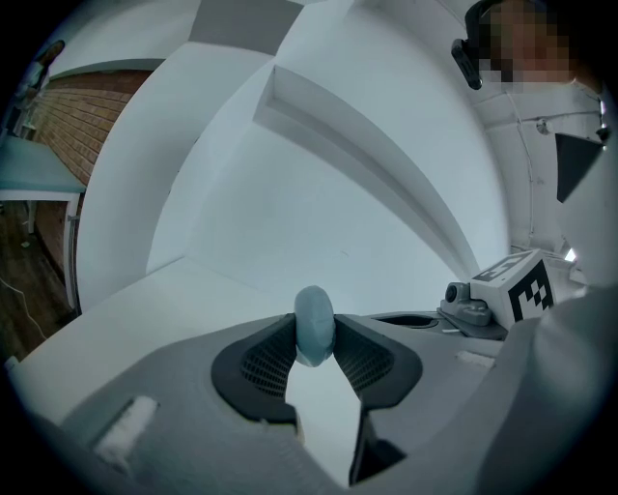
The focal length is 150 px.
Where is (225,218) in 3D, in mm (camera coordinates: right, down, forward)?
(-292, -92, 458)

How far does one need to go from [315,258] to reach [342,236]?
0.466 feet

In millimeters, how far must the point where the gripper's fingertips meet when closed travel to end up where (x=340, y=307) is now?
586

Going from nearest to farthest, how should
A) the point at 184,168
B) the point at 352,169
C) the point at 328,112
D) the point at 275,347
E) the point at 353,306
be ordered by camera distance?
the point at 275,347 < the point at 184,168 < the point at 328,112 < the point at 352,169 < the point at 353,306

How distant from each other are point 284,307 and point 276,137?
0.627 m

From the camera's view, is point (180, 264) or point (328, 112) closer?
point (180, 264)

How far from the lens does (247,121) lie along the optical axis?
399mm

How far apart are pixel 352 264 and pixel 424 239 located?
50.7cm

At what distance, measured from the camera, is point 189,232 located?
0.415 meters

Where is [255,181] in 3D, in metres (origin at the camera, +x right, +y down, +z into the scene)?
(-0.191, -0.224, 0.467)

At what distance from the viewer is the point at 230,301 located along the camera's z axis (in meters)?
0.374

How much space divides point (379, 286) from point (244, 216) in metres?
0.677

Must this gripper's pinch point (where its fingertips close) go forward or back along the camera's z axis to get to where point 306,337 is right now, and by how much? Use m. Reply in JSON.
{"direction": "back", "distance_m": 0.021}

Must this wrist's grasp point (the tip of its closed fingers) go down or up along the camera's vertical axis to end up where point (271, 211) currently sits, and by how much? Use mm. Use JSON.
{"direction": "up", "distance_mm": 174}

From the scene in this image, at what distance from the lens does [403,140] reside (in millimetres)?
419

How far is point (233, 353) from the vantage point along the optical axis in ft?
0.167

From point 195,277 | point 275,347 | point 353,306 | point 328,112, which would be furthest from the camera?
point 353,306

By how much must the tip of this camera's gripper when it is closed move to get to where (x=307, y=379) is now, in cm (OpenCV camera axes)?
(-1.4, 27.7, 17.5)

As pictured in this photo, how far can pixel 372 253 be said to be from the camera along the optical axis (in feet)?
2.077

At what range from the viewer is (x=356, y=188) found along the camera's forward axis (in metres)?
0.568

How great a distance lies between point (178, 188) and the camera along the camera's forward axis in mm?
266

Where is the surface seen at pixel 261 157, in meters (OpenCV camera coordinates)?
(-0.174, -0.314, 0.458)

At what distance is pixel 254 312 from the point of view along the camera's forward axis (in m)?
0.386

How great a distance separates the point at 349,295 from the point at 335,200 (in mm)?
419

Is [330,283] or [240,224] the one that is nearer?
[240,224]

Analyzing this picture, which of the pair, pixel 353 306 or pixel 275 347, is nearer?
pixel 275 347

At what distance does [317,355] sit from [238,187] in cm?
52.5
